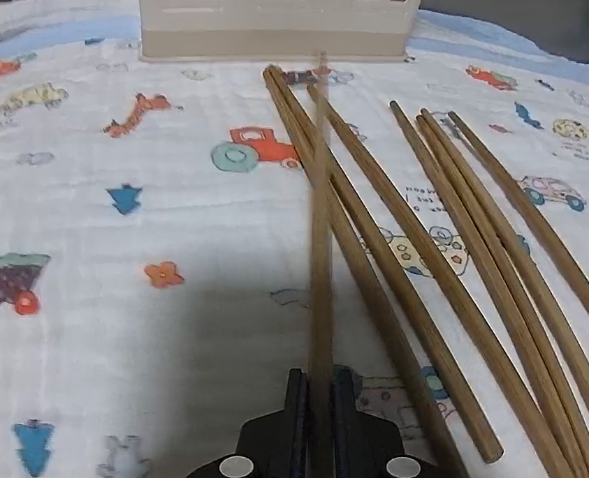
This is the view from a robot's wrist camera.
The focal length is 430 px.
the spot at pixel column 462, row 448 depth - 118 millimeters
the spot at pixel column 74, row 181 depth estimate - 176 millimeters
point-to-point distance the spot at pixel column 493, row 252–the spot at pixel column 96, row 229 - 165 millimeters
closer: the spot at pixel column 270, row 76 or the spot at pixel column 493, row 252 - the spot at pixel column 493, row 252
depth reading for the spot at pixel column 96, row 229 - 160 millimeters
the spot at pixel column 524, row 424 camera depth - 123 millimeters
